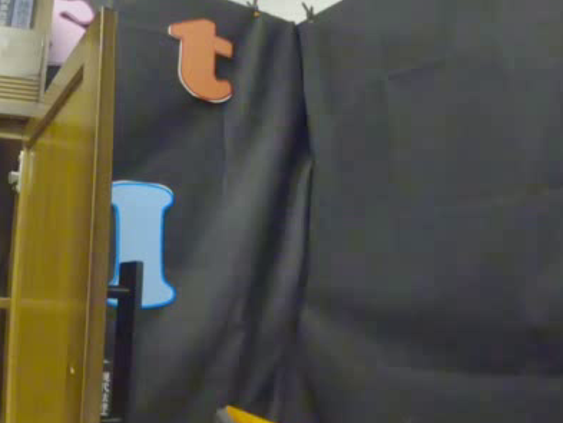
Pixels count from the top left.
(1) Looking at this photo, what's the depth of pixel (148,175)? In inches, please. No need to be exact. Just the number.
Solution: 39
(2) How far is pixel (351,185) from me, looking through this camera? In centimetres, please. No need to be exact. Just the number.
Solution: 123
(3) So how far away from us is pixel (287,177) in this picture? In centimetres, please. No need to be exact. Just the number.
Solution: 127
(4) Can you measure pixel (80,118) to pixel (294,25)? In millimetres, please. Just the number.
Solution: 1385
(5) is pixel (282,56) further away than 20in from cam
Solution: yes
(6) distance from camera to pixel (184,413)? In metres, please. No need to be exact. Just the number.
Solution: 0.96
